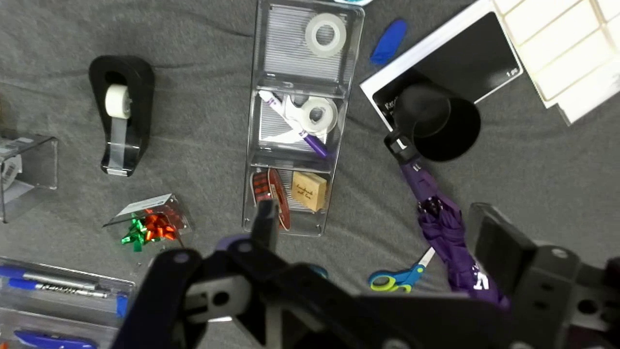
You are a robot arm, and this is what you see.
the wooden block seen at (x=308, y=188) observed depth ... 0.535m
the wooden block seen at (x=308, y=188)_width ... 0.052m
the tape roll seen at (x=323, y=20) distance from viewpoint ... 0.463m
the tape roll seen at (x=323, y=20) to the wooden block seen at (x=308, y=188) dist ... 0.234m
